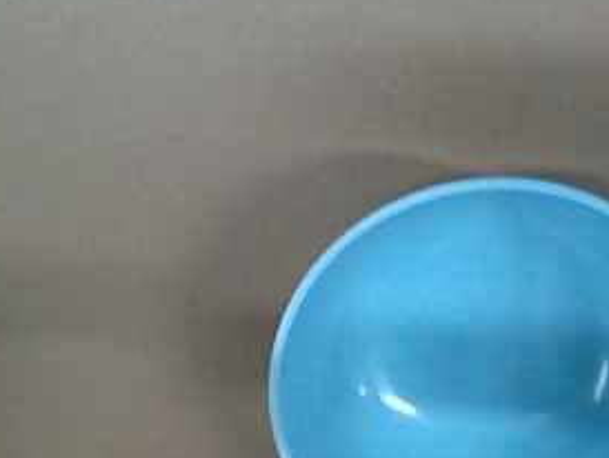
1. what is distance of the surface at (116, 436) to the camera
Depth: 32.2 cm.
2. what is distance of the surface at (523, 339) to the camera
Depth: 29.6 cm.
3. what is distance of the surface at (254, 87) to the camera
Depth: 28.4 cm.
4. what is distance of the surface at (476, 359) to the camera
Depth: 30.0 cm.
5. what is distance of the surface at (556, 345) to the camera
Depth: 29.5 cm.
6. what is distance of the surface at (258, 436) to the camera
Depth: 31.8 cm.
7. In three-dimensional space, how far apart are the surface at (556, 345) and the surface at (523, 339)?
1.2 cm or so.
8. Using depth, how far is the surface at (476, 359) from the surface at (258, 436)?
Estimated: 8.5 cm.
